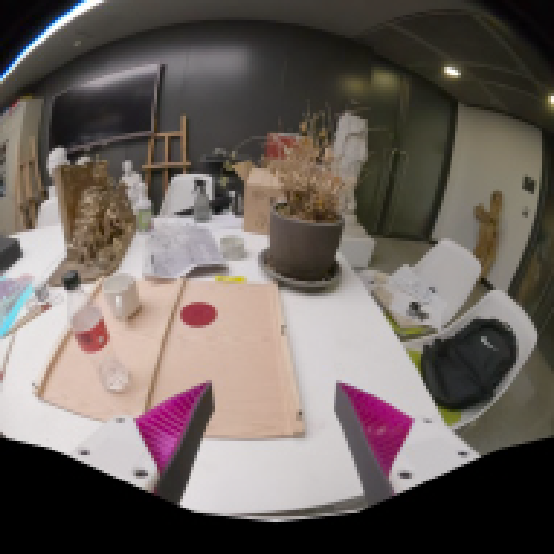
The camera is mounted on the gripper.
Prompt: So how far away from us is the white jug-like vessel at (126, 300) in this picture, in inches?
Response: About 20 inches

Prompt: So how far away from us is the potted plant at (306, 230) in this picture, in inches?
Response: About 26 inches

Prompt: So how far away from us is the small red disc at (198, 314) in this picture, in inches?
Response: About 23 inches

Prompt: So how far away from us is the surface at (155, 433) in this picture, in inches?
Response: About 3 inches

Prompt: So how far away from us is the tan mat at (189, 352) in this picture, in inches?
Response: About 19 inches

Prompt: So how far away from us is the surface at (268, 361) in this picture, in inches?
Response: About 20 inches

